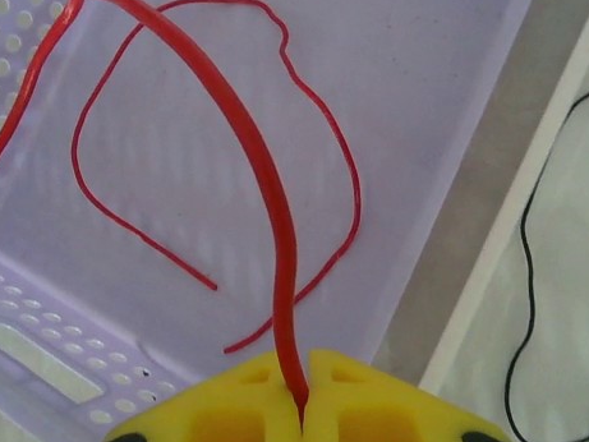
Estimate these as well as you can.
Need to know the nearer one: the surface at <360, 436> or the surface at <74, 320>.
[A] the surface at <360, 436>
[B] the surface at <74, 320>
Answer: [A]
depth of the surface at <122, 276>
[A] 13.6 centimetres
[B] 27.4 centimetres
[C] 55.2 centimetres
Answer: [B]
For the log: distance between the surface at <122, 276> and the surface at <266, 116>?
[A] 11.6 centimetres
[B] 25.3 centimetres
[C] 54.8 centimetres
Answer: [A]
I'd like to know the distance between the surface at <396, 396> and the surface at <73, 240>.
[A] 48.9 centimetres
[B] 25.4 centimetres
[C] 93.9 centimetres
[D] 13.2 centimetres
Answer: [B]
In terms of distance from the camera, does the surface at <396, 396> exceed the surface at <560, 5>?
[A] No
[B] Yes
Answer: [A]
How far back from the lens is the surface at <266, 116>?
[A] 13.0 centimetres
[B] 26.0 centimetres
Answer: [B]
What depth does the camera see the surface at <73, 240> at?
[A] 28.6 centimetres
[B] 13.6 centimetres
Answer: [A]
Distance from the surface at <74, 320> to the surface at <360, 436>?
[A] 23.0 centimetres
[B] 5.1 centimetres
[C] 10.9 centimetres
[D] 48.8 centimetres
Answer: [A]
